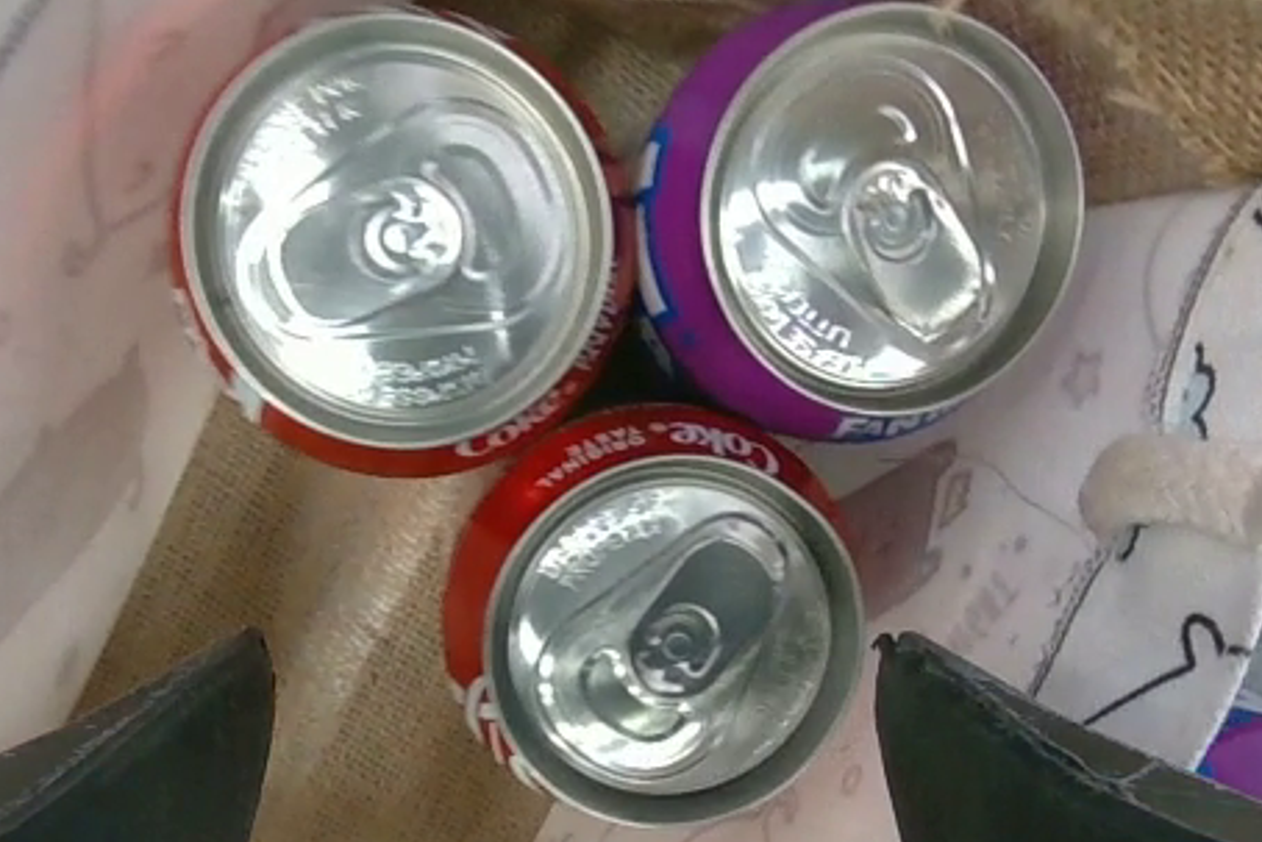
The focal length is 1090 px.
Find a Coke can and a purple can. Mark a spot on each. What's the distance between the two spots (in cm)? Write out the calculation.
Coke can: at (407, 212), depth ≈ 13.8 cm
Purple can: at (865, 182), depth ≈ 14.5 cm
Offset in the image plane ≈ 6.1 cm
Depth offset = 14.5 - 13.8 = 0.7 cm
Total distance = √(offset in the image plane² + depth offset²) = √(6.1² + 0.7²) = 6.1 cm
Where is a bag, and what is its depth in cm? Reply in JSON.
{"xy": [1199, 70], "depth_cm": 12.6}
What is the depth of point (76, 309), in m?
0.166
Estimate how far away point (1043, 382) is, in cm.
15.7
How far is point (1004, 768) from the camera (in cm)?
10.6
